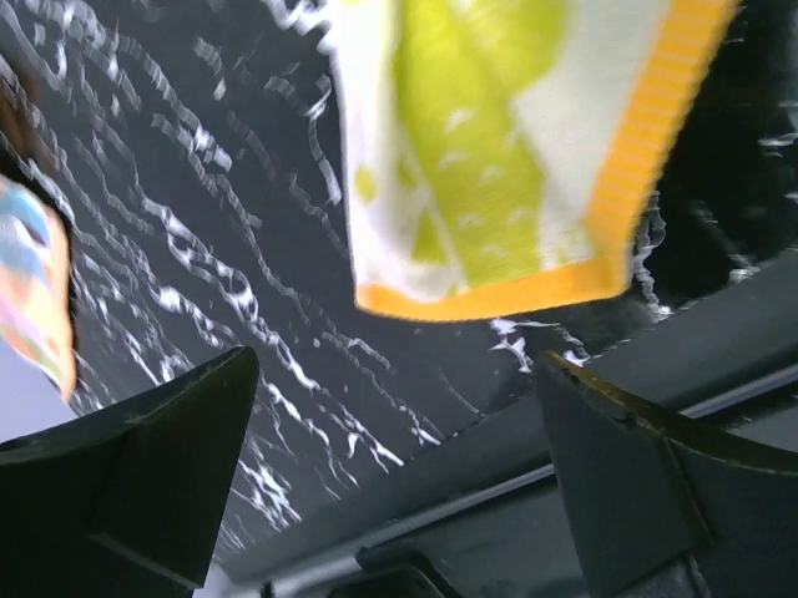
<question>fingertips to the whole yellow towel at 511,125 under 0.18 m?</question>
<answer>yes</answer>
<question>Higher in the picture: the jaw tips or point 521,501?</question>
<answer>the jaw tips</answer>
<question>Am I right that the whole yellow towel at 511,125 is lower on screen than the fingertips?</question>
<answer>no</answer>
